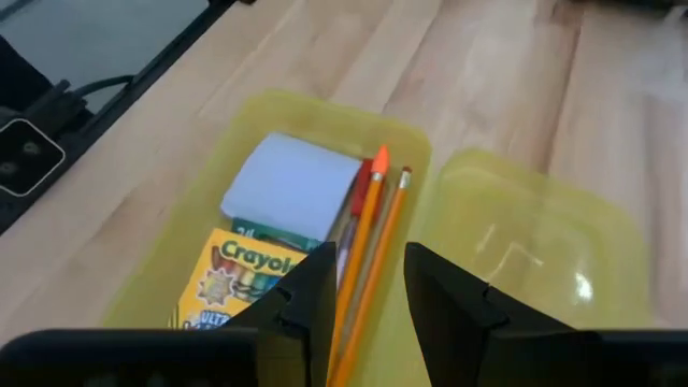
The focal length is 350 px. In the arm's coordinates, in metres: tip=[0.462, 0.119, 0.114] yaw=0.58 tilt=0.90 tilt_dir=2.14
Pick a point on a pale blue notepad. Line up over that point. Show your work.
Pale blue notepad: pixel (285, 194)
Spot straight below the gripper: (357, 323)
Error right in the image: about -0.048 m
Error up in the image: about 0.083 m
Image right, in the arm's axes = (cos(yaw), sin(yaw)) = (cos(0.58), sin(0.58)) = (0.836, 0.548)
Image up, in the arm's axes = (-sin(yaw), cos(yaw)) = (-0.548, 0.836)
Move = error right * image right + error up * image up = -0.048 * (0.836, 0.548) + 0.083 * (-0.548, 0.836) = (-0.086, 0.043) m
New position = tip + move = (0.462, 0.119) + (-0.086, 0.043) = (0.376, 0.162) m
Length of the move = sqrt((-0.086)^2 + 0.043^2) = 0.096 m
Lined up before the move (within 0.02 m)? 0.096 >= 0.02, so no
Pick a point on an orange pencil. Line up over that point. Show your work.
Orange pencil: pixel (342, 372)
Spot straight below the gripper: (357, 323)
Error right in the image: about -0.009 m
Error up in the image: about -0.026 m
Image right, in the arm's axes = (cos(yaw), sin(yaw)) = (cos(0.58), sin(0.58)) = (0.836, 0.548)
Image up, in the arm's axes = (-sin(yaw), cos(yaw)) = (-0.548, 0.836)
Move = error right * image right + error up * image up = -0.009 * (0.836, 0.548) + (-0.026) * (-0.548, 0.836) = (0.007, -0.027) m
New position = tip + move = (0.462, 0.119) + (0.007, -0.027) = (0.469, 0.092) m
Length of the move = sqrt(0.007^2 + (-0.027)^2) = 0.028 m
Lined up before the move (within 0.02 m)? 0.028 >= 0.02, so no
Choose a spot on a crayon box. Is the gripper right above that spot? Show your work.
Crayon box: pixel (242, 264)
Spot straight below the gripper: (357, 323)
Error right in the image: about -0.066 m
Error up in the image: about 0.027 m
Image right, in the arm's axes = (cos(yaw), sin(yaw)) = (cos(0.58), sin(0.58)) = (0.836, 0.548)
Image up, in the arm's axes = (-sin(yaw), cos(yaw)) = (-0.548, 0.836)
Move = error right * image right + error up * image up = -0.066 * (0.836, 0.548) + 0.027 * (-0.548, 0.836) = (-0.070, -0.014) m
New position = tip + move = (0.462, 0.119) + (-0.070, -0.014) = (0.392, 0.105) m
Length of the move = sqrt((-0.070)^2 + (-0.014)^2) = 0.071 m
Lined up (within 0.02 m)? 0.071 >= 0.02, so no
